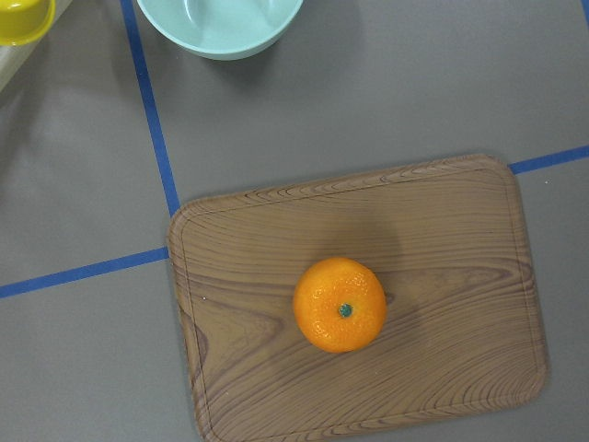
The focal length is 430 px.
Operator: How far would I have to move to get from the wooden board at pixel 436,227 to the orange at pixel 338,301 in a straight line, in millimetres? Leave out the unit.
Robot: 117
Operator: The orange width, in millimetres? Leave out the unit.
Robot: 67
